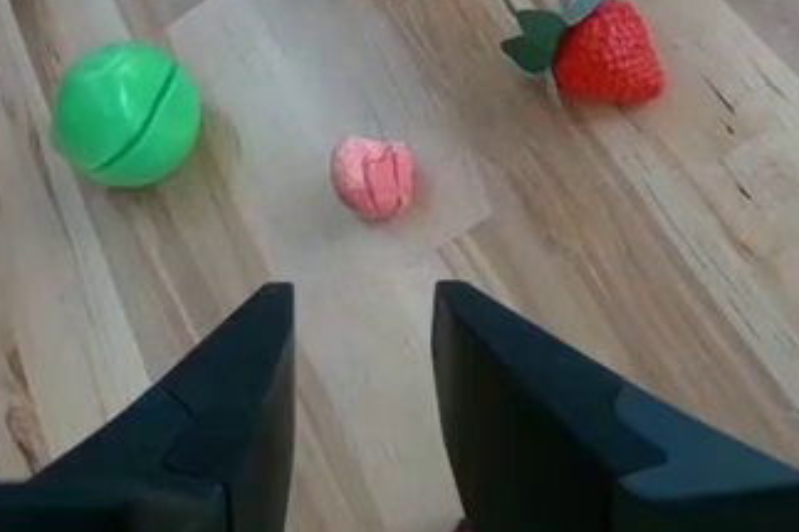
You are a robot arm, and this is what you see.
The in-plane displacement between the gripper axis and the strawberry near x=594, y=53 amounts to 0.076 meters right and 0.008 meters up.
